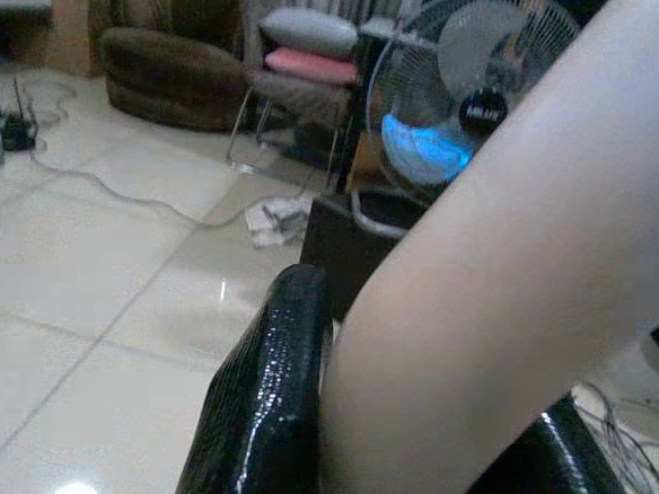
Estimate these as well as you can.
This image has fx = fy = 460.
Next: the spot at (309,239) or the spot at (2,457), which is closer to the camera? The spot at (2,457)
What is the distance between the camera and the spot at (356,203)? Approx. 98.0 cm
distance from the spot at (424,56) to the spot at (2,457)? Approx. 97.1 cm
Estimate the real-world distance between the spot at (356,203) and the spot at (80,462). Approx. 67.4 cm
